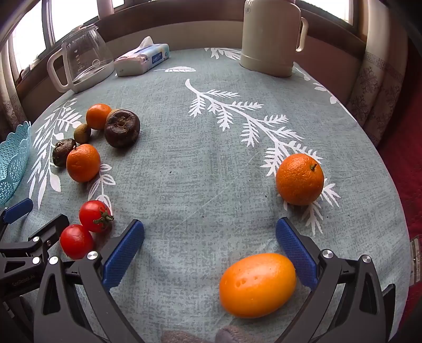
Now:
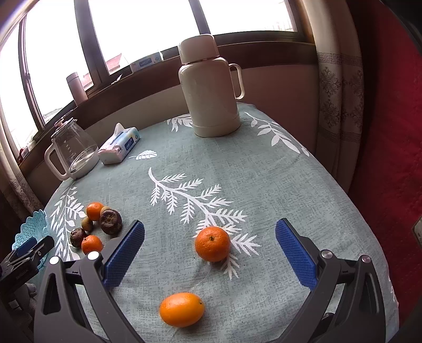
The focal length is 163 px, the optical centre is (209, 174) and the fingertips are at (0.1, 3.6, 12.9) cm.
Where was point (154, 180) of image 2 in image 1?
[195, 91]
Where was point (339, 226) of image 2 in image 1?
[393, 201]
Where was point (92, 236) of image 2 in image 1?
[87, 145]
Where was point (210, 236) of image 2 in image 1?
[309, 164]
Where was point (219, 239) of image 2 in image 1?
[319, 172]
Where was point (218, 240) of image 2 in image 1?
[318, 172]
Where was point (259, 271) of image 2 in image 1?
[341, 228]
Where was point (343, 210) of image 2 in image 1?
[394, 189]
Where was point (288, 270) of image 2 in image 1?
[363, 232]
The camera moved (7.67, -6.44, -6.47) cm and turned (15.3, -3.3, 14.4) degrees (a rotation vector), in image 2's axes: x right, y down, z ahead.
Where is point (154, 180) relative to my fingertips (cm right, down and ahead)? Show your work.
Same point in image 1: (195, 91)
Lens distortion: small
With the camera's turn undone = (195, 91) rotated by (-15.3, 3.3, -14.4) degrees = (192, 144)
Shift in x = 192 − 154 = 38 px
Pixels from centre = 192 − 209 = -17 px
Depth = (focal length × move right − pixels from centre × move ahead) / shift = (163 × 7.67 − (-17) × (-6.47)) / 38 = (1250.21 − 109.99) / 38 = 1140.22 / 38 = 30.0 cm
Right of the camera ≈ -10.5 cm
Down from the camera ≈ 1.2 cm
Offset = (right, down, depth) − fingertips = (-10.5, 1.2, 30.0) − (0.1, 3.6, 12.9) = (-10.6, -2.4, 17.1) cm
If I closed now, would that point be between the fingertips? no
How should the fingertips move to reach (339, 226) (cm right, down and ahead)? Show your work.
Same point in image 1: (393, 201)
Lens distortion: too large to triangulate
Estimated depth ≈ 14.2 cm
Right of the camera ≈ 15.6 cm
Down from the camera ≈ 6.3 cm
Offset = (right, down, depth) − fingertips = (15.6, 6.3, 14.2) − (0.1, 3.6, 12.9) = (15.5, 2.7, 1.3) cm
If I closed now, would that point be between the fingertips? no
